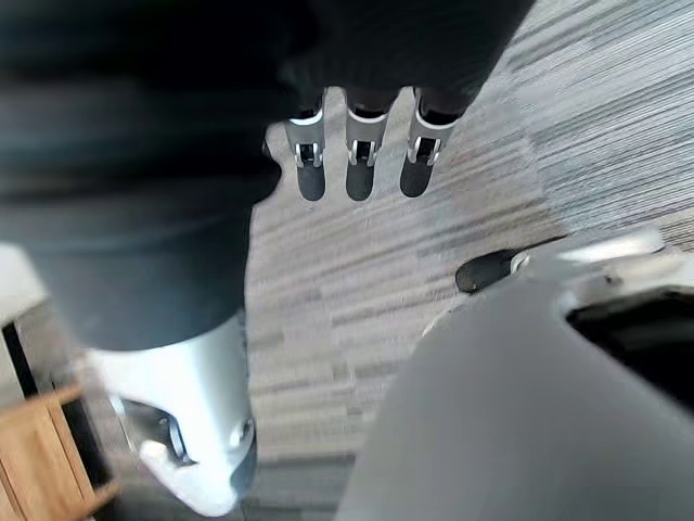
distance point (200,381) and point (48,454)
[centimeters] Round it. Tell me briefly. The distance of point (200,381) from point (48,454) is about 123cm.
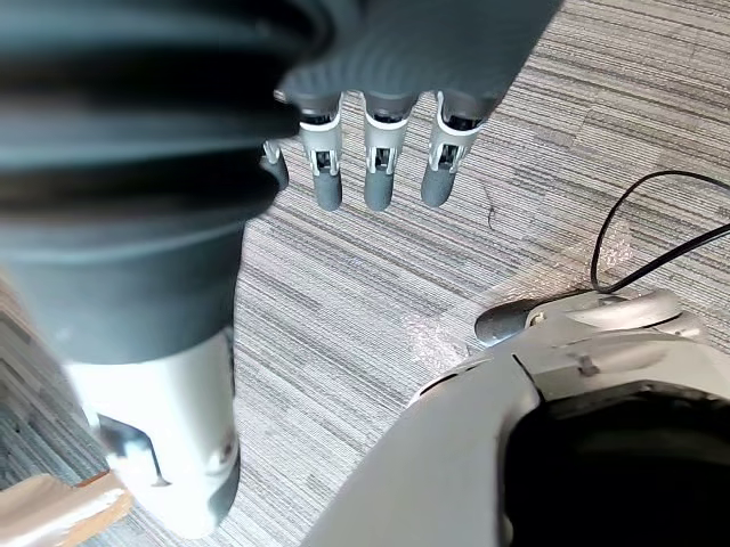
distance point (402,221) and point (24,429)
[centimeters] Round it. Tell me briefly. The distance of point (402,221) from point (24,429) is about 102cm.
